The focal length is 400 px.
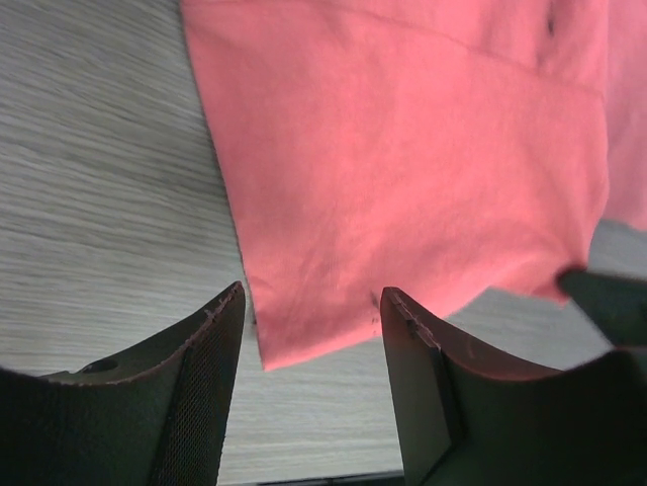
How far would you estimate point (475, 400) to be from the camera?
62 mm

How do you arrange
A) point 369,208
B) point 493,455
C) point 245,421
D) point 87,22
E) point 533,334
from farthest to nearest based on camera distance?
point 533,334
point 245,421
point 369,208
point 87,22
point 493,455

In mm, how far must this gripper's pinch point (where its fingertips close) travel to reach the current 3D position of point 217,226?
52

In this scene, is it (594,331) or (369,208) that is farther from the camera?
(594,331)

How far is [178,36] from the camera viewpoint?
13.6 cm

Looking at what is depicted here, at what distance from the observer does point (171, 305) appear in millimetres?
171

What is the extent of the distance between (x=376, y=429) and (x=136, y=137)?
0.22 meters

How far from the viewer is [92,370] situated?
0.234 ft

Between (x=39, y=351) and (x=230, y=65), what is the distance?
0.13m

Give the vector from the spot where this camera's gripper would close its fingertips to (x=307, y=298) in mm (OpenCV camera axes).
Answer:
(-5, 8, 45)

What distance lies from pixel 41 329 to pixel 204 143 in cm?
9.6

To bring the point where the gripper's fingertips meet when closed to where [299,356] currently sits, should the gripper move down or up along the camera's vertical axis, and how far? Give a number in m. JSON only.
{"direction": "down", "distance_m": 0.039}

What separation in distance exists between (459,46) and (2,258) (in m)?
0.20

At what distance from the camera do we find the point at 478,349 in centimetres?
8.5

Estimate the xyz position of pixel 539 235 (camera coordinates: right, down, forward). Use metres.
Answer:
(0.120, -0.005, 0.220)

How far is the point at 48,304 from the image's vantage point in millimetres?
150

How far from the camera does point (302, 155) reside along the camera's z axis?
16.9 centimetres

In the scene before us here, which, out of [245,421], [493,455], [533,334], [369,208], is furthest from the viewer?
[533,334]

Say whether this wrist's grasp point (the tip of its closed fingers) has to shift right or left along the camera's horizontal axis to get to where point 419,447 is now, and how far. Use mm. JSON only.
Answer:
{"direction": "right", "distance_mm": 26}

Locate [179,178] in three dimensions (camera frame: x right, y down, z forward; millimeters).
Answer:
(-56, -26, 153)

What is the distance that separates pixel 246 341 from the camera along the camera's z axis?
19.4 centimetres

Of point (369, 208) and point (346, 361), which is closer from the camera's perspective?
point (369, 208)

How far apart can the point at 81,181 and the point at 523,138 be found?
0.20 m

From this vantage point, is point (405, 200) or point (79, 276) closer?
point (79, 276)

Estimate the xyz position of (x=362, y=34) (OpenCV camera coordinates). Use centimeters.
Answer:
(1.5, -8.5, 16.0)

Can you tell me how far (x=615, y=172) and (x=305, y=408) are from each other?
0.25 m

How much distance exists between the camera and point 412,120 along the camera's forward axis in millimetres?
183
